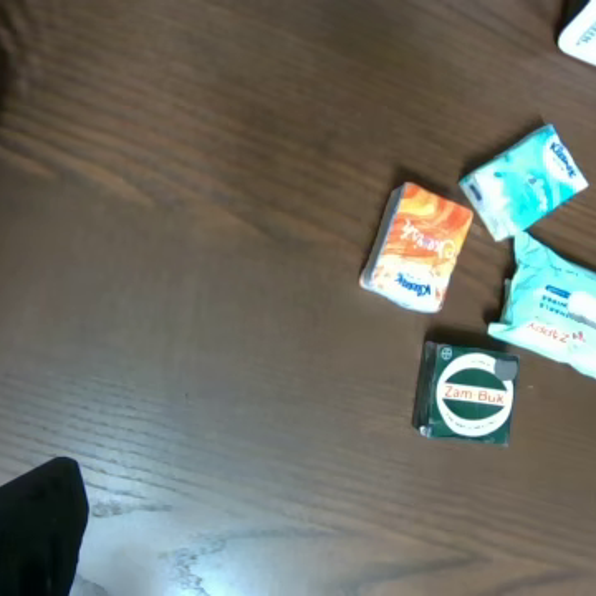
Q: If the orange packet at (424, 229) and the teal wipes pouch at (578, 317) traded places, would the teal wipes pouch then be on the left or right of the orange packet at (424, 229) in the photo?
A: left
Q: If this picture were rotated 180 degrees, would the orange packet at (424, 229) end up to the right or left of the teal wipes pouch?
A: right
